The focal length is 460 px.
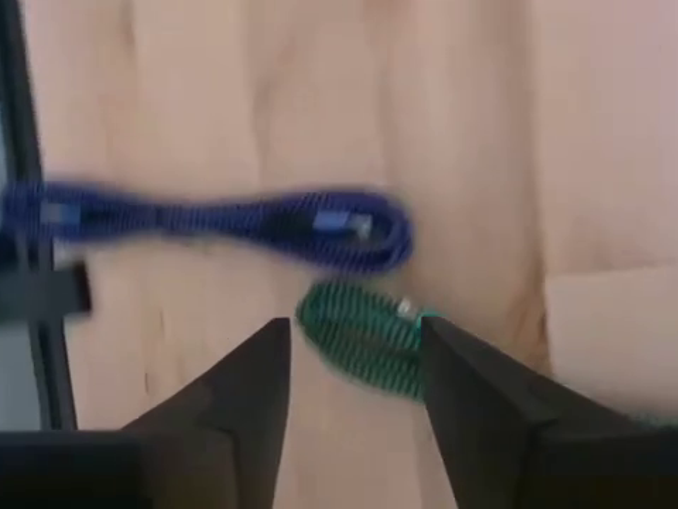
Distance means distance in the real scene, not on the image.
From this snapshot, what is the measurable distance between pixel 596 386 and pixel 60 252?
0.683 ft

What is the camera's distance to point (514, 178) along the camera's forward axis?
0.146 meters

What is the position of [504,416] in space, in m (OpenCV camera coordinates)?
(0.025, 0.024, 0.070)

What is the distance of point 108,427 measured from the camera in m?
0.194

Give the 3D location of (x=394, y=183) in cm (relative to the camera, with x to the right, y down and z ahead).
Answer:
(1.8, -2.4, 15.5)

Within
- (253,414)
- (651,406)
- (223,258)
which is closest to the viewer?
(253,414)

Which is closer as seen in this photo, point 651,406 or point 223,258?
point 651,406

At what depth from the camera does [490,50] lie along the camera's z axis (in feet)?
0.476

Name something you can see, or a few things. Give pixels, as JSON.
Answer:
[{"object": "blue cable", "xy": [206, 225]}, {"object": "green cable", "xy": [348, 351]}]

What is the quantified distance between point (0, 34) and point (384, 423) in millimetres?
228

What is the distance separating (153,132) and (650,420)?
0.196 meters

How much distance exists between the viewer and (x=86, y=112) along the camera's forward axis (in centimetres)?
18.4

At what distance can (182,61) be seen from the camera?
0.564ft

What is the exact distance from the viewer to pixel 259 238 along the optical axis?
158 mm

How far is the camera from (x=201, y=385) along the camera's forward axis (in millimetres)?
69

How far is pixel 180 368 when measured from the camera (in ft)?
0.590

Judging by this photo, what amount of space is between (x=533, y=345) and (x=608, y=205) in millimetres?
48
